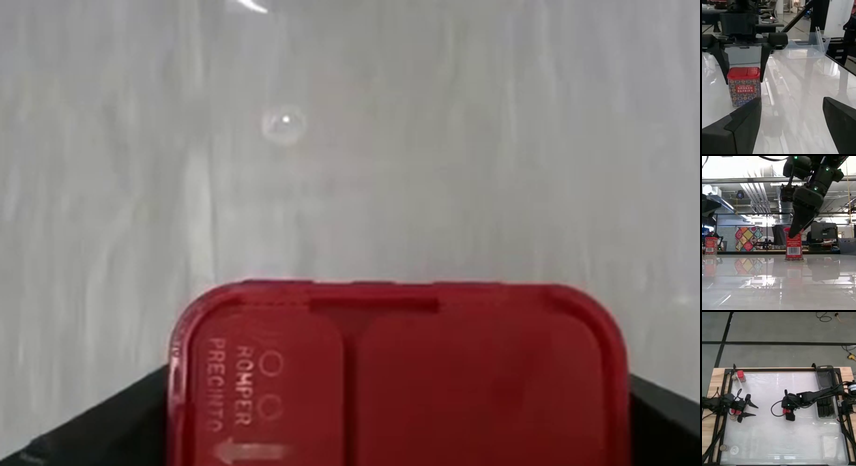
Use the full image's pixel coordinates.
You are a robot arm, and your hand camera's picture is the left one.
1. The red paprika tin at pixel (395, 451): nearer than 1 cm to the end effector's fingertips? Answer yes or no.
No.
